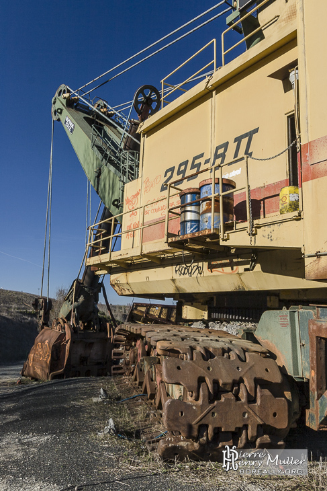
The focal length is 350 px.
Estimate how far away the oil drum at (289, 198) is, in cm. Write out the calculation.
Edges: (288, 185), (288, 212)
Real size ≈ 33.7 cm
Size in the image = 212 − 185 = 27 px
Depth = focal length × real size / size in the image = 350 × 33.7 / 27 = 436.9 cm
